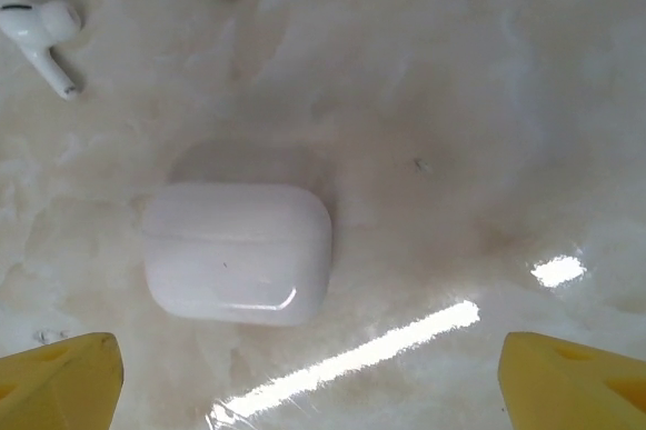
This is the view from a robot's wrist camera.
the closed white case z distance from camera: 0.136 m
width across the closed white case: 0.062 m
